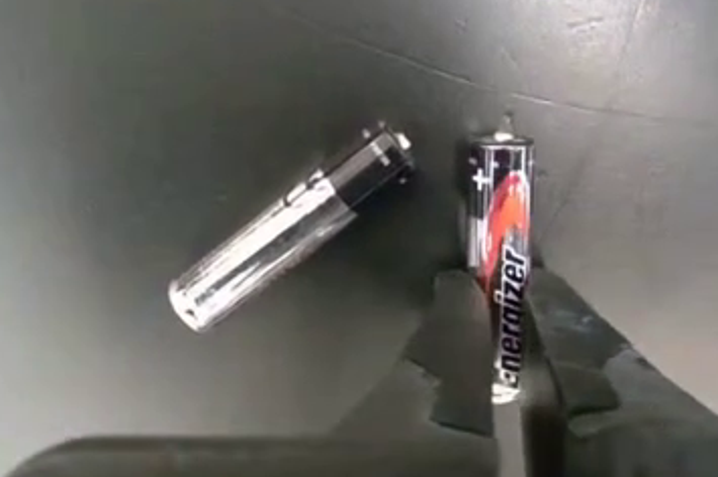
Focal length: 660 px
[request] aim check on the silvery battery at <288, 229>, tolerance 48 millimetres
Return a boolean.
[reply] True
